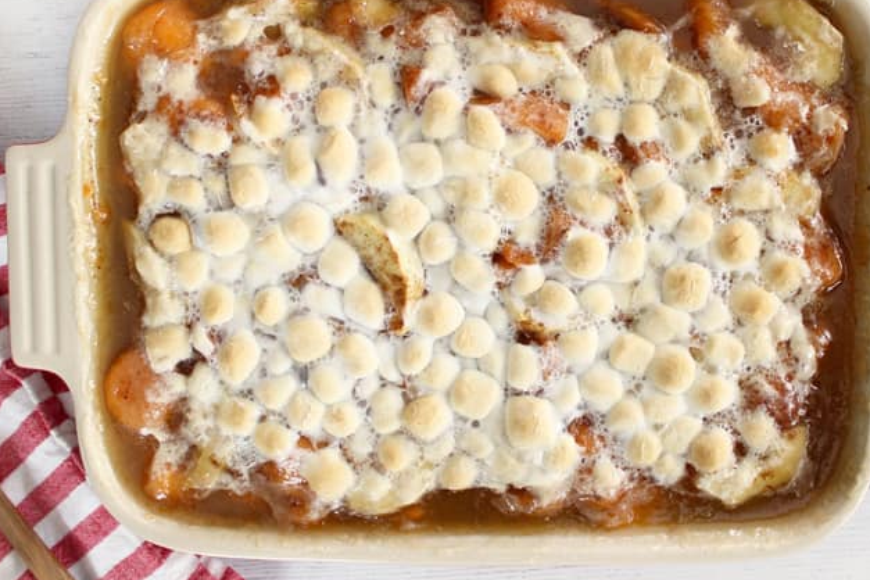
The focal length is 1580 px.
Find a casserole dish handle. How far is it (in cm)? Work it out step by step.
Location: (40, 257)
Endpoints: (38, 146), (46, 368)
Size in the image = sqrt((46 - 38)^2 + (368 - 146)^2) = 222 px
Physical size: about 9.0 cm
Depth = focal length * physical size / size in the image = 1580 * 9.0 / 222 = 64.1 cm
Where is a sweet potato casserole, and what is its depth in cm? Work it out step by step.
Location: (482, 250)
Endpoints: (126, 256), (837, 239)
Size in the image = sqrt((837 - 126)^2 + (256 - 239)^2) = 711 px
Physical size: about 28.8 cm
Depth = focal length * physical size / size in the image = 1580 * 28.8 / 711 = 64.0 cm
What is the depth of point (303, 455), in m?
0.65
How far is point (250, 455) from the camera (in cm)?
65.3
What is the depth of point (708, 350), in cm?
63.9
